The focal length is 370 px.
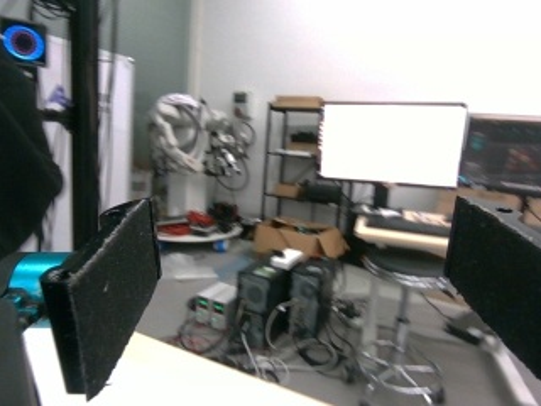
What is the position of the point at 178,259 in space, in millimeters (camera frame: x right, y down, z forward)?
(-708, 435, 2809)

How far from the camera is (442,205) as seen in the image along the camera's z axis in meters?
2.355

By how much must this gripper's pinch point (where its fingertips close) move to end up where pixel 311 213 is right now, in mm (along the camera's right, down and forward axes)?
(382, 98, 3376)

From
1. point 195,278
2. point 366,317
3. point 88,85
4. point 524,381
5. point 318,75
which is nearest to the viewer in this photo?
point 88,85

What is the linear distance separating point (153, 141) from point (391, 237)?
89.16 inches

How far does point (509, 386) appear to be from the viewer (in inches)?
60.37

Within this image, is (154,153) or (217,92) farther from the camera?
(217,92)

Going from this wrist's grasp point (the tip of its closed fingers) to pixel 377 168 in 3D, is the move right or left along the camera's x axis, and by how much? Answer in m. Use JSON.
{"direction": "right", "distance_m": 0.486}

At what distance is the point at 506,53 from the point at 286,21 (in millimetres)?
1824

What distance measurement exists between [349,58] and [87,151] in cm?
251.1

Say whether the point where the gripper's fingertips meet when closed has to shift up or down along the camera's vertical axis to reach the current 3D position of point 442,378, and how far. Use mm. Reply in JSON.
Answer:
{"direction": "down", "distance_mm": 682}

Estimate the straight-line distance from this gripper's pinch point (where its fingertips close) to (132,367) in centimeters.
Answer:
50.0

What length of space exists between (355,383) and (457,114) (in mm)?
1209

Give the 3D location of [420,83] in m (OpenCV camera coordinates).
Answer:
(1.191, -0.950, 2.941)

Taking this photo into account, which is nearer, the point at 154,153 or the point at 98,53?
the point at 98,53

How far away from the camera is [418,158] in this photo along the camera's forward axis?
163.2 cm

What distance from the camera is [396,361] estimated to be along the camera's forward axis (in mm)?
1447

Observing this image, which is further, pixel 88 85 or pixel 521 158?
pixel 521 158

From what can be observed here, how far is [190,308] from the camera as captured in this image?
2105mm

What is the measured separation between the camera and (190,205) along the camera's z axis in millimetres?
3302

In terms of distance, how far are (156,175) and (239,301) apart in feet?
6.453

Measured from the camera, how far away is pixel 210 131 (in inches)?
135.36

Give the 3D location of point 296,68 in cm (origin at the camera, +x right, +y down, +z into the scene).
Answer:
(24.2, -125.0, 341.8)

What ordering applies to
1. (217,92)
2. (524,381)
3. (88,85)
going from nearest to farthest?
(88,85)
(524,381)
(217,92)

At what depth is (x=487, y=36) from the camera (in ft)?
8.822

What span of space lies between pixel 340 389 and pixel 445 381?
465 mm

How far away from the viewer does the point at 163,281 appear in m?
2.452
